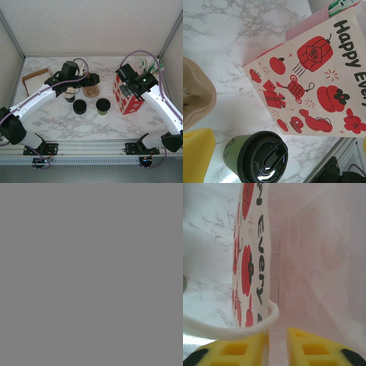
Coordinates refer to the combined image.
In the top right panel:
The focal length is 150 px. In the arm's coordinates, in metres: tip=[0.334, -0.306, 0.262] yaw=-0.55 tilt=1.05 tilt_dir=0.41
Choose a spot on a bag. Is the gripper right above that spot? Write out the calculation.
Bag: at (319, 76)
Where the gripper would land: (193, 133)
Error right in the image: about 0.127 m
Error up in the image: about 0.093 m
Image right, in the arm's axes = (cos(yaw), sin(yaw)) = (cos(-0.55), sin(-0.55)) = (0.853, -0.523)
Image up, in the arm's axes = (-sin(yaw), cos(yaw)) = (0.523, 0.853)
Move = error right * image right + error up * image up = 0.127 * (0.853, -0.523) + 0.093 * (0.523, 0.853) = (0.157, 0.013) m
Goal = tip + move = (0.334, -0.306) + (0.157, 0.013) = (0.491, -0.293) m
Distance to move = sqrt(0.157^2 + 0.013^2) = 0.158 m
Lined up (within 0.02 m)? 0.158 >= 0.02, so no
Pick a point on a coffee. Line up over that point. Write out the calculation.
Coffee: at (258, 157)
Where the gripper would land: (193, 133)
Error right in the image: about 0.062 m
Error up in the image: about -0.034 m
Image right, in the arm's axes = (cos(yaw), sin(yaw)) = (cos(-0.55), sin(-0.55)) = (0.853, -0.523)
Image up, in the arm's axes = (-sin(yaw), cos(yaw)) = (0.523, 0.853)
Move = error right * image right + error up * image up = 0.062 * (0.853, -0.523) + (-0.034) * (0.523, 0.853) = (0.035, -0.061) m
Goal = tip + move = (0.334, -0.306) + (0.035, -0.061) = (0.369, -0.367) m
Distance to move = sqrt(0.035^2 + (-0.061)^2) = 0.070 m
Lined up already (within 0.02 m)? 0.070 >= 0.02, so no
